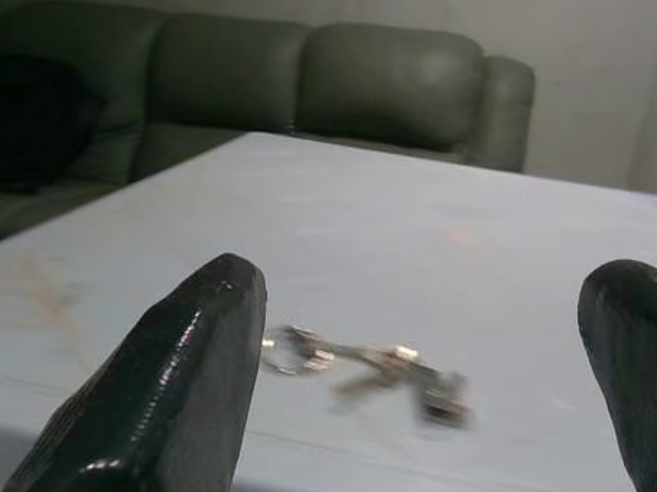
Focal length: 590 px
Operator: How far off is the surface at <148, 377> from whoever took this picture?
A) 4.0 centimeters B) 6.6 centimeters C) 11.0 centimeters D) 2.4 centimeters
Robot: B
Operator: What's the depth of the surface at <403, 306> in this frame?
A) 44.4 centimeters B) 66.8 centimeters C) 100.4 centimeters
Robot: A
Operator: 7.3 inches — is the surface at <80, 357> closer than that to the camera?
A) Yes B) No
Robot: B
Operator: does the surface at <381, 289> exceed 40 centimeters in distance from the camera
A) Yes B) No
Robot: A
